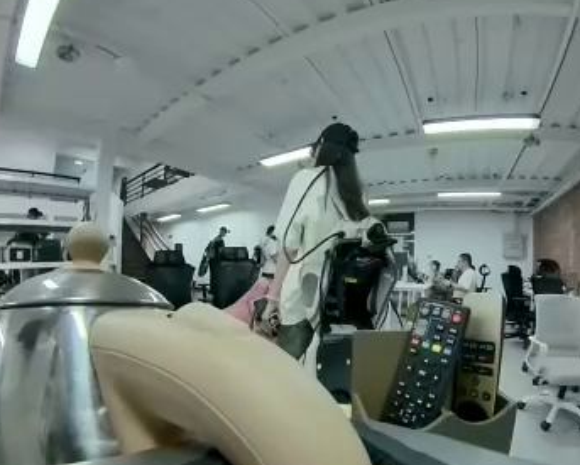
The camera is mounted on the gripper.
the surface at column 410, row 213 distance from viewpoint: 4885 mm
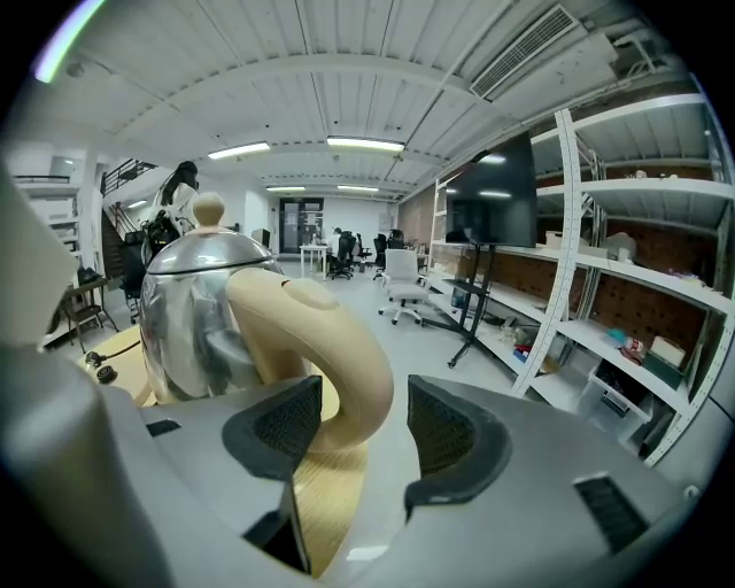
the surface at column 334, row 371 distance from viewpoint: 68 mm
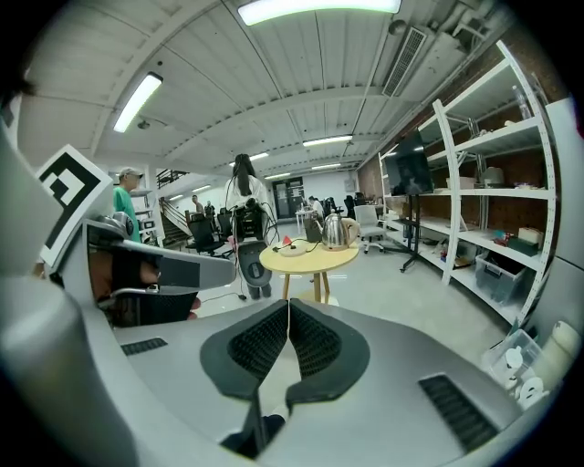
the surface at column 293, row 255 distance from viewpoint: 727 mm
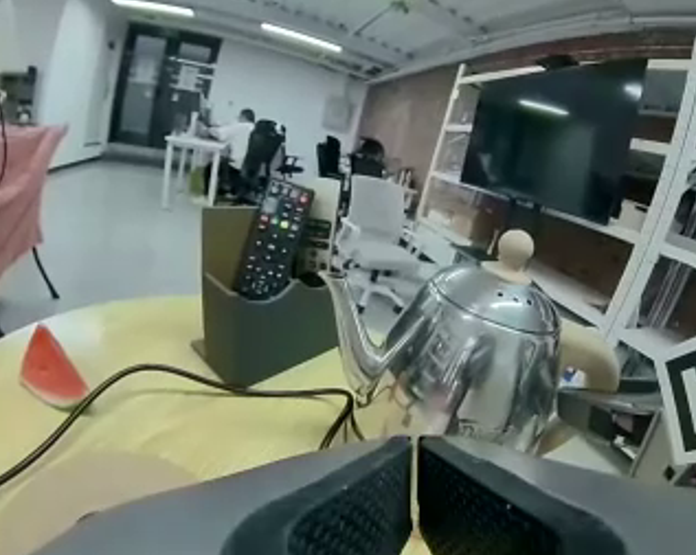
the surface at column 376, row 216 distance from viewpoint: 2340 mm
